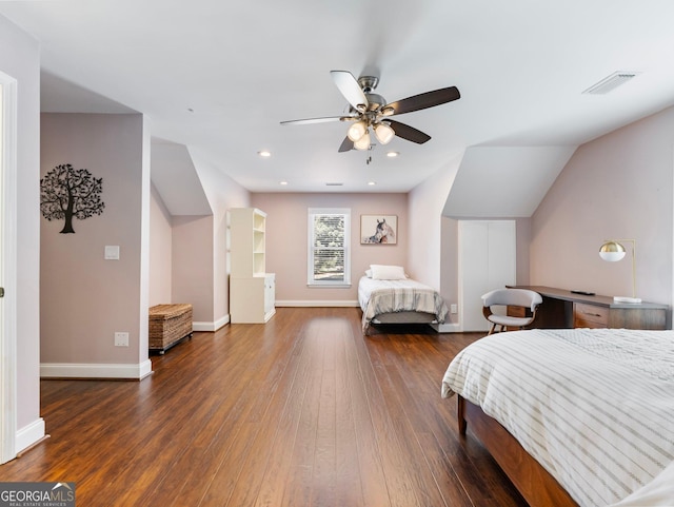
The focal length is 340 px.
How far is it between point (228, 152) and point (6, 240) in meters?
2.74

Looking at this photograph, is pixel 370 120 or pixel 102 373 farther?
pixel 102 373

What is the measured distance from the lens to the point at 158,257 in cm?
467

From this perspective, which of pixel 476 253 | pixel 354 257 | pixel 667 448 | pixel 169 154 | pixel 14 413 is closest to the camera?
pixel 667 448

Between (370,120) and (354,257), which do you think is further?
(354,257)

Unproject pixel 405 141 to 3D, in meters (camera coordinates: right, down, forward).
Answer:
(0.77, -1.25, 3.76)

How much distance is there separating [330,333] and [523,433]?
364 cm

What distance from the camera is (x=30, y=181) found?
2.04m

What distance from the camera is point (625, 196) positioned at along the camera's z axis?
3395 millimetres

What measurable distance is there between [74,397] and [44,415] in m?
0.31

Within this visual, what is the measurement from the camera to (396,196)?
280 inches

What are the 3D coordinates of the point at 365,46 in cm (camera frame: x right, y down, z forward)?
(18, -126, 206)

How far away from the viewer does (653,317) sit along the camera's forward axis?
2.95m

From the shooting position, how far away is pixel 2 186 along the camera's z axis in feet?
6.07

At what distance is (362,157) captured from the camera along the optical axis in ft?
14.5

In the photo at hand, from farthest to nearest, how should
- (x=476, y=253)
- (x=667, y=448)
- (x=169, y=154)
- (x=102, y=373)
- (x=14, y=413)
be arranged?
(x=476, y=253) > (x=169, y=154) > (x=102, y=373) > (x=14, y=413) > (x=667, y=448)

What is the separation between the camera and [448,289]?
4922mm

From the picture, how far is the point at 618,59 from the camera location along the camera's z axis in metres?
2.20

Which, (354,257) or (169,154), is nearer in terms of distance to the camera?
(169,154)

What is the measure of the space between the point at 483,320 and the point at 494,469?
3.40 m

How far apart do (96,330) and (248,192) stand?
416 cm

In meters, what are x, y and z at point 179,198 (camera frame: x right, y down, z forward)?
(-2.21, -0.77, 4.71)

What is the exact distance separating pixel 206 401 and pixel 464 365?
1.96 m
